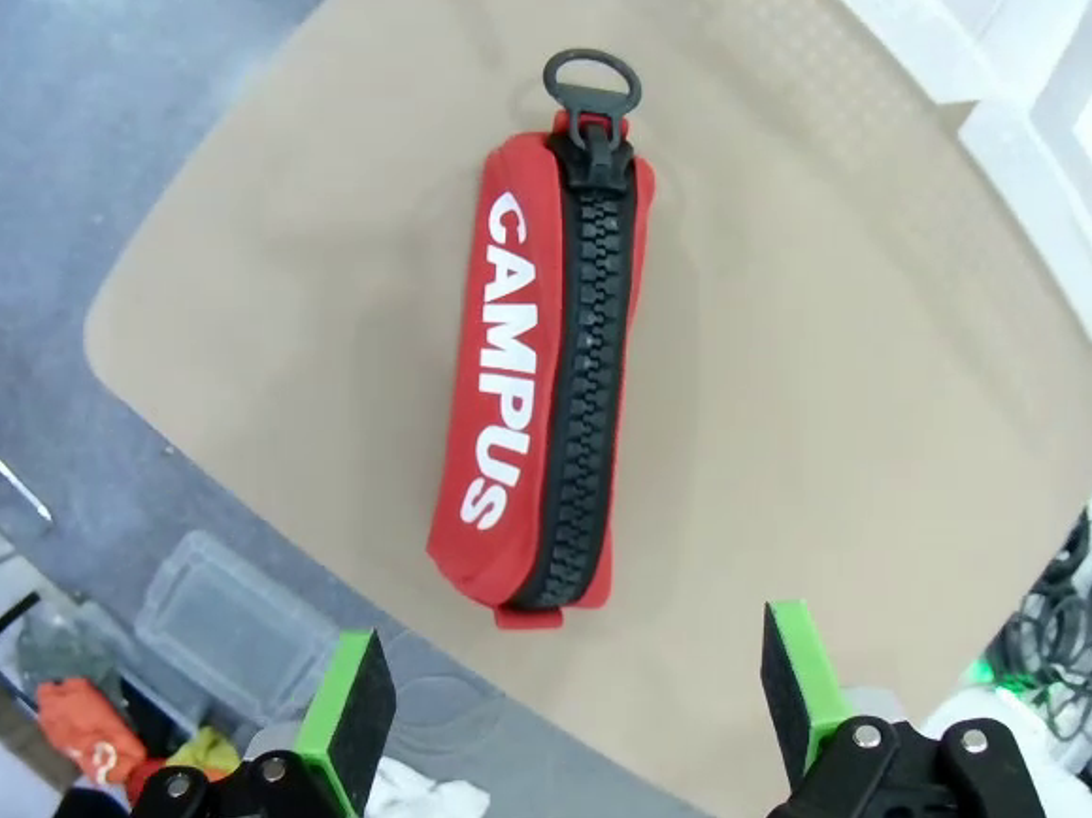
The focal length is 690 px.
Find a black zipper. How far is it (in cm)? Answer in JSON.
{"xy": [600, 208], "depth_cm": 23.7}
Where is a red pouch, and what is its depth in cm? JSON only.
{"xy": [519, 528], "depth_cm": 26.2}
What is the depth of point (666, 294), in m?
0.337
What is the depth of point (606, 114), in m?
0.246
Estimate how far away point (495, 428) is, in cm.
31.0
